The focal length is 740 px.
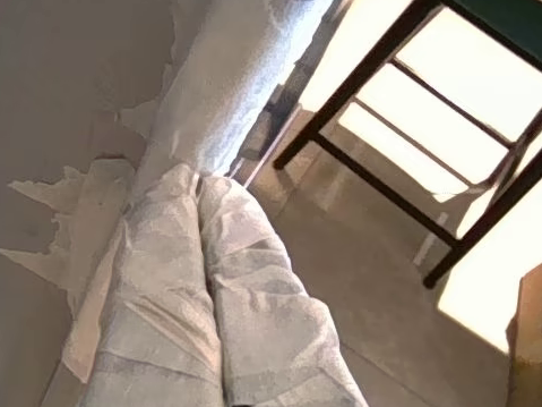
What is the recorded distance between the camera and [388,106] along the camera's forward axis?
176.1 centimetres

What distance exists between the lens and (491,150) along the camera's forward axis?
1.797 meters

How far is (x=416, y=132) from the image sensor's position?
1.748 meters

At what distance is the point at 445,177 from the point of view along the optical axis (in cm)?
170.0

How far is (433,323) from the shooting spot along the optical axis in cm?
147.5

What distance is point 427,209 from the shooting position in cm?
163.4
